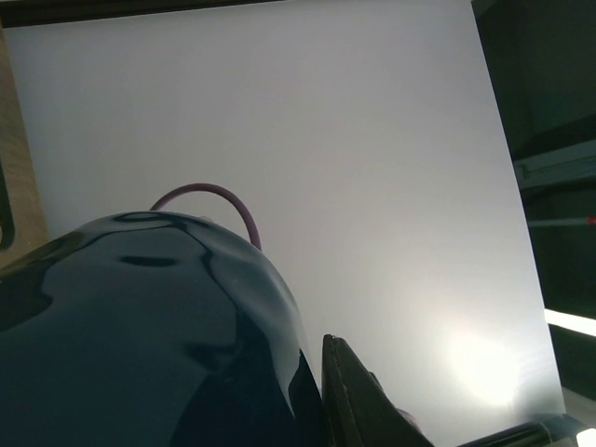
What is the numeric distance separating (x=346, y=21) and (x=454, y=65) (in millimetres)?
261

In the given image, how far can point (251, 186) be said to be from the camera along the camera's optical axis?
2.332ft

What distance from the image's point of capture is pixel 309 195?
730 millimetres

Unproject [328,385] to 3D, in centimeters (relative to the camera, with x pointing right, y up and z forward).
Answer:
(0.5, -3.0, 6.9)

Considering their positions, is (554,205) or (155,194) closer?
(155,194)

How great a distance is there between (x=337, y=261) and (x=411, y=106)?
36.8 centimetres

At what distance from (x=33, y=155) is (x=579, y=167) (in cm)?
266.2

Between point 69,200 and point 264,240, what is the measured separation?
0.357 metres

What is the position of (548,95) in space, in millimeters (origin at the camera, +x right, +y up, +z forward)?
(1563, 833, 2289)

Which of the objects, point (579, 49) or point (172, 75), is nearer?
point (172, 75)

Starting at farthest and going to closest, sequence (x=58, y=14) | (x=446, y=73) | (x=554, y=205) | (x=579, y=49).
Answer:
(x=554, y=205), (x=579, y=49), (x=446, y=73), (x=58, y=14)

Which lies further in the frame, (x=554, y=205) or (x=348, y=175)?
(x=554, y=205)

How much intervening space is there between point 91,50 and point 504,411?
1.121m

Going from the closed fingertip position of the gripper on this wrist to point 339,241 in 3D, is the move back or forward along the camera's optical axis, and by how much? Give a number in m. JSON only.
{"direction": "forward", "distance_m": 0.642}

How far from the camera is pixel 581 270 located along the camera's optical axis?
2.264m

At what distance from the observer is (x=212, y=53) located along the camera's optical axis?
710 millimetres

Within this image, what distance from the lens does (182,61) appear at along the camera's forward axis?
69.9 centimetres

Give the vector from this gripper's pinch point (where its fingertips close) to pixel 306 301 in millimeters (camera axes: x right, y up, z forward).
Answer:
(9, -112, 624)

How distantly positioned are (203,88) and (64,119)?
256mm

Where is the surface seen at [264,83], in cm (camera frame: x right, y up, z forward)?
(-7.5, 28.5, 72.5)

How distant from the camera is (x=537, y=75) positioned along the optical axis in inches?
91.42

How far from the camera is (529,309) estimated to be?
0.819m

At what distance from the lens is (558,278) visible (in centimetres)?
239.7

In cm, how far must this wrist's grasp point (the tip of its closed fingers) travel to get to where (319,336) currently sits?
65.4

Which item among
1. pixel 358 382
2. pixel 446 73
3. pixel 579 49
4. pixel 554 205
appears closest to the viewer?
pixel 358 382

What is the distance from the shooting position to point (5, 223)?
0.992ft

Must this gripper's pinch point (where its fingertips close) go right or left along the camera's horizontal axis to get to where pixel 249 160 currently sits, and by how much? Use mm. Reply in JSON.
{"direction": "left", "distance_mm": 104}
